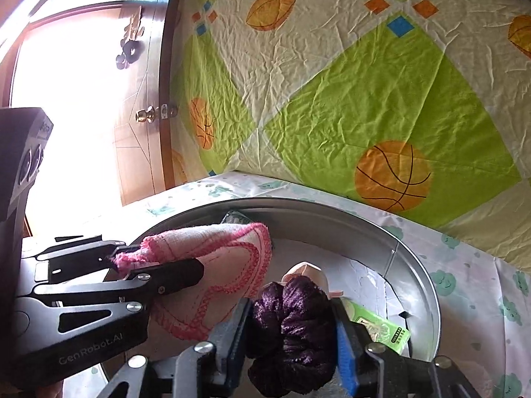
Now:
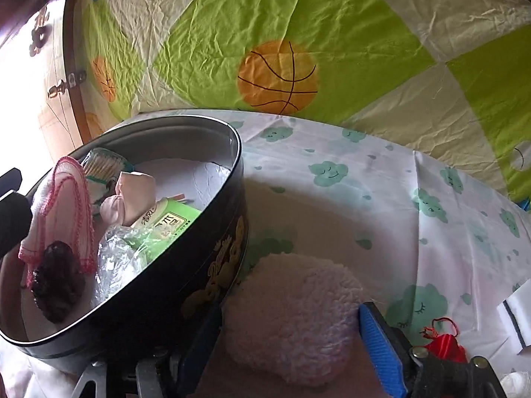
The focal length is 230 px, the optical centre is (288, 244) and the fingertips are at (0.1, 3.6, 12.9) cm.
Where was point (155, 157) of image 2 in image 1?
[288, 237]
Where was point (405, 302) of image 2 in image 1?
[500, 387]
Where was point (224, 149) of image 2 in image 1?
[372, 252]
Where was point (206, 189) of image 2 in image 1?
[360, 289]
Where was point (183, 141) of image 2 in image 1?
[325, 231]
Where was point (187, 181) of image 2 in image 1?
[335, 275]
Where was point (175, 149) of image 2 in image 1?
[314, 235]
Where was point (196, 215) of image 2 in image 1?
[386, 324]
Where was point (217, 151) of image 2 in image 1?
[362, 251]
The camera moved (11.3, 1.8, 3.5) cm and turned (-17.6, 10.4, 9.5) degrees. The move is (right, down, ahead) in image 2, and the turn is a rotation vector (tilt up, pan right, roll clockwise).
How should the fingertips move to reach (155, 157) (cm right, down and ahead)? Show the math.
Same point in image 1: (288, 237)
Lens distortion: too large to triangulate
Depth ≈ 24.5 cm
Right of the camera ≈ -17.2 cm
Down from the camera ≈ -11.2 cm
From the fingertips = (right, down, depth) - fingertips = (-17.2, -11.2, 24.5) - (0.1, 3.6, 12.9) = (-17.3, -14.8, 11.6) cm
Is that point where the fingertips would close? no
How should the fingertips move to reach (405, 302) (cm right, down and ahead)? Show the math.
Same point in image 1: (500, 387)
Lens distortion: too large to triangulate
Depth ≈ 14.6 cm
Right of the camera ≈ 8.4 cm
Down from the camera ≈ 4.2 cm
From the fingertips = (right, down, depth) - fingertips = (8.4, 4.2, 14.6) - (0.1, 3.6, 12.9) = (8.3, 0.6, 1.7) cm
Is that point where the fingertips would close? no
